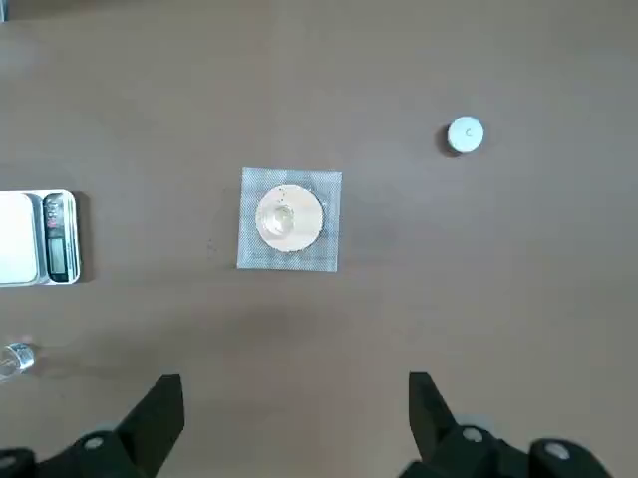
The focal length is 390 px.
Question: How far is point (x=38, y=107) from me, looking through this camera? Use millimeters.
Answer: Around 606 mm

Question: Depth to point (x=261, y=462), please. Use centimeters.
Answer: Around 63.1 cm

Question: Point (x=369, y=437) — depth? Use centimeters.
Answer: Around 62.2 cm

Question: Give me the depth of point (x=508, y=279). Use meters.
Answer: Around 0.600 m

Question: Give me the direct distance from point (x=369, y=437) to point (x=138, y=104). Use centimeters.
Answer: Around 64.8 cm

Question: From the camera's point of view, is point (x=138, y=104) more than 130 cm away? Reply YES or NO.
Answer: NO

